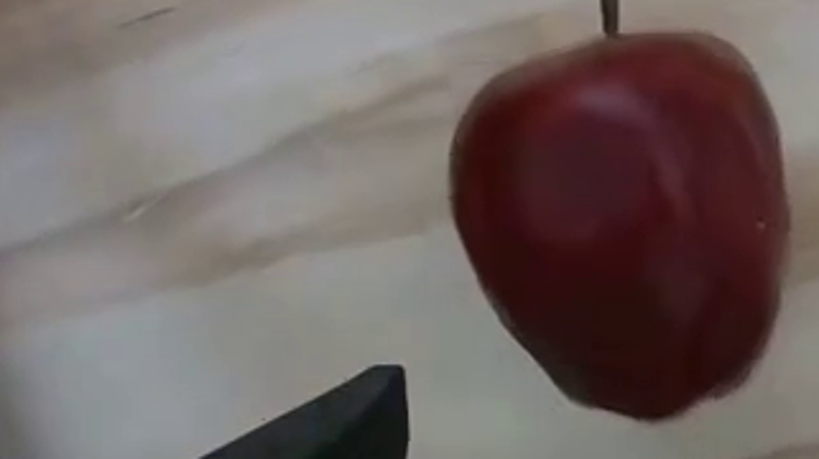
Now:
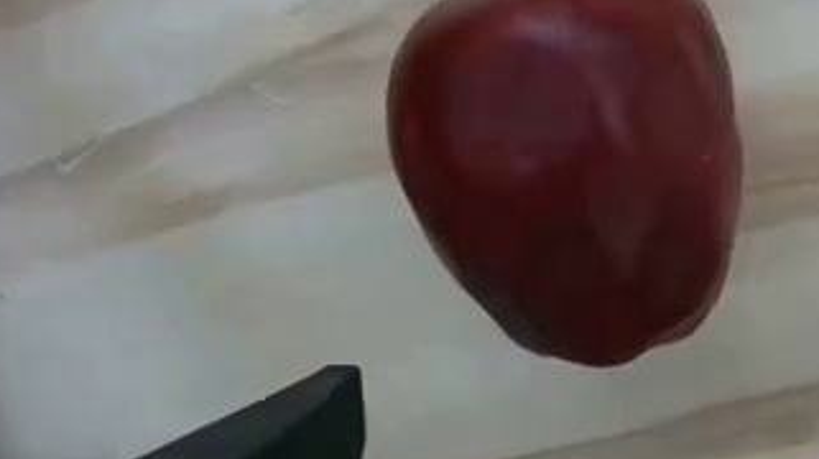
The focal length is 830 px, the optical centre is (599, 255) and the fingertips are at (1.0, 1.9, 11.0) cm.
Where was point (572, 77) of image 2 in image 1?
[633, 148]
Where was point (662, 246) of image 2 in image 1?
[715, 307]
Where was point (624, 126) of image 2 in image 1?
[683, 194]
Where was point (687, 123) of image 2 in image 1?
[741, 191]
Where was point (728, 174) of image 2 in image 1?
[779, 239]
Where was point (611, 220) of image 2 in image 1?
[667, 283]
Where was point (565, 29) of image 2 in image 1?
[625, 102]
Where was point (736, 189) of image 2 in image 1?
[785, 254]
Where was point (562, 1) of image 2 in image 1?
[623, 75]
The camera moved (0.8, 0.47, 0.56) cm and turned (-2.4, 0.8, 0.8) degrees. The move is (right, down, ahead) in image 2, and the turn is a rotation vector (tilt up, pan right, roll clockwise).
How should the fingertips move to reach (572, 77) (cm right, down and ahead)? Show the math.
Same point in image 1: (633, 148)
Lens distortion: small
Without the rotation = (633, 148) rotated by (2.4, -0.8, -0.8) degrees = (620, 112)
Disparity in x = 620 − 572 = 48 px
Pixels from centre = 620 − 599 = 21 px
Depth = (focal length × move right − pixels from centre × move ahead) / disparity = (830 × 0.8 − 21 × 0.56) / 48 = (664 − 11.76) / 48 = 652.24 / 48 = 13.6 cm
Right of the camera = (x − centre x) × depth / focal length = (572 − 599) × 13.6 / 830 = -0.4 cm
Down from the camera = (y − centre y) × depth / focal length = (77 − 255) × 13.6 / 830 = -2.9 cm
Offset = (right, down, depth) − fingertips = (-0.4, -2.9, 13.6) − (1.0, 1.9, 11.0) = (-1.4, -4.8, 2.6) cm
Between the fingers? no
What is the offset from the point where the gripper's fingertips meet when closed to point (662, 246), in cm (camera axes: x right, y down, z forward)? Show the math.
Same point in image 1: (715, 307)
Lens distortion: small
Without the rotation = (715, 307) rotated by (2.4, -0.8, -0.8) degrees = (703, 271)
Disparity in x = 703 − 662 = 41 px
Pixels from centre = 703 − 599 = 104 px
Depth = (focal length × move right − pixels from centre × move ahead) / disparity = (830 × 0.8 − 104 × 0.56) / 41 = (664 − 58.24) / 41 = 605.76 / 41 = 14.8 cm
Right of the camera = (x − centre x) × depth / focal length = (662 − 599) × 14.8 / 830 = 1.1 cm
Down from the camera = (y − centre y) × depth / focal length = (246 − 255) × 14.8 / 830 = -0.2 cm
Offset = (right, down, depth) − fingertips = (1.1, -0.2, 14.8) − (1.0, 1.9, 11.0) = (0.1, -2.1, 3.8) cm
Between the fingers? no
